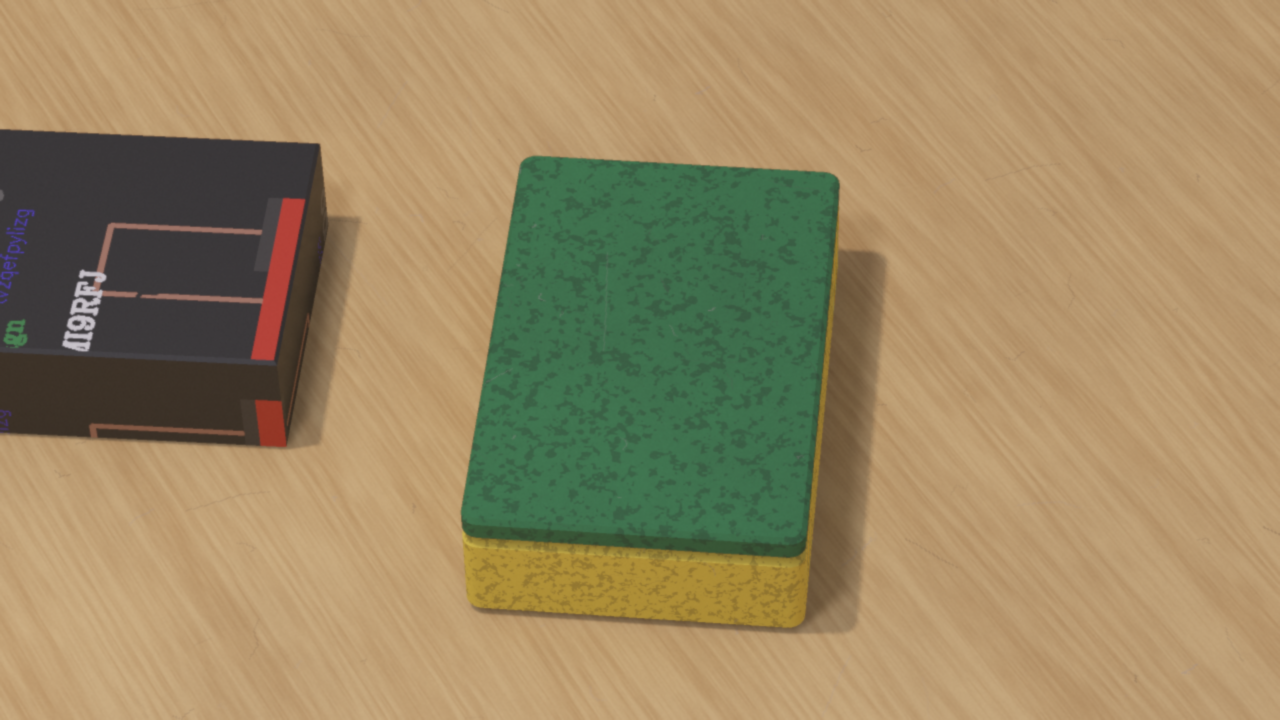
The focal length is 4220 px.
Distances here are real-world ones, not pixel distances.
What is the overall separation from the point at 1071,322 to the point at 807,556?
3.99 inches

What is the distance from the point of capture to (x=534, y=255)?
35.57 inches

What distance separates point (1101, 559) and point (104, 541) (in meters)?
0.21

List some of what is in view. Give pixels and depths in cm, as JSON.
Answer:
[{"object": "sponge", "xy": [654, 393], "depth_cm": 87.5}]

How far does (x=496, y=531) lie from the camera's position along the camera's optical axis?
2.800ft

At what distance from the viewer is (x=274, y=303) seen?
2.945 ft

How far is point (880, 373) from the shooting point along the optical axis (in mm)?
918

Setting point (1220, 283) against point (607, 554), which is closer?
point (607, 554)

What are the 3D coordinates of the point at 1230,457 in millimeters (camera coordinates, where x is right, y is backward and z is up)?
(126, -899, -21)

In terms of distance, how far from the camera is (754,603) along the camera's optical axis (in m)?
0.86

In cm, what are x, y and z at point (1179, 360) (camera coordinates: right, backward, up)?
(11.7, -91.9, 0.0)

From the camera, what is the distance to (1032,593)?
34.41 inches

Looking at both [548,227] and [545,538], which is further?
[548,227]

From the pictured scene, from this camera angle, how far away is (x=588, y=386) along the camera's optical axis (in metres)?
0.88

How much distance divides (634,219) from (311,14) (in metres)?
0.13

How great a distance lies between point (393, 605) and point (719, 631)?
0.07 metres

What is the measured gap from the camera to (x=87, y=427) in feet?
2.97
